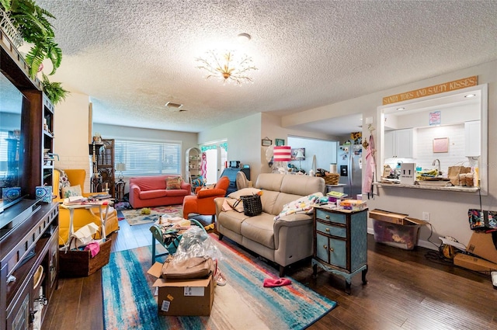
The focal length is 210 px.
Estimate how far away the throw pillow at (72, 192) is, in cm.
344.8
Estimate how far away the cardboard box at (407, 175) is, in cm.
316.2
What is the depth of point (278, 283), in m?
2.061
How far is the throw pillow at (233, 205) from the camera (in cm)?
318.4
